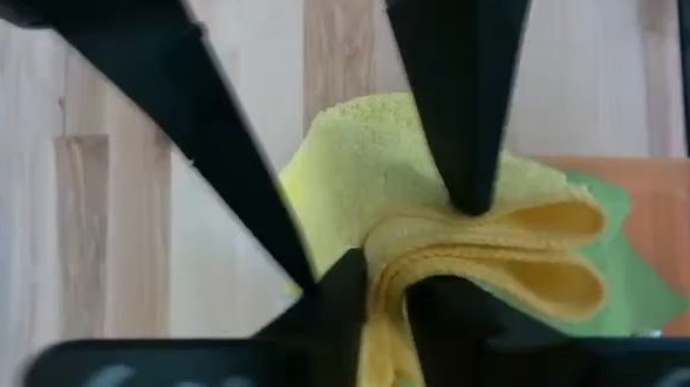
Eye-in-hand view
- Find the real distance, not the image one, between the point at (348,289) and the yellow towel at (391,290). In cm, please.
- 1.8 centimeters.
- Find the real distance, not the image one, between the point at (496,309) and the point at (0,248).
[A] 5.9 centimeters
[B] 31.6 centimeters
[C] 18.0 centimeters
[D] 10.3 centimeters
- [B] 31.6 centimeters
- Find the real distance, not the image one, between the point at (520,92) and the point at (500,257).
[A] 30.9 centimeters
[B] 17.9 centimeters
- [B] 17.9 centimeters
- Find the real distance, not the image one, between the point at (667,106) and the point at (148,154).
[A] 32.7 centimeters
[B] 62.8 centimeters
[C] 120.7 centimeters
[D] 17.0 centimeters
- [A] 32.7 centimeters
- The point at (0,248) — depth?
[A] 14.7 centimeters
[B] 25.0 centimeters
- [B] 25.0 centimeters
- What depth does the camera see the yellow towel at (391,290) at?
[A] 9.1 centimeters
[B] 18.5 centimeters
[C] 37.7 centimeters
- [A] 9.1 centimeters
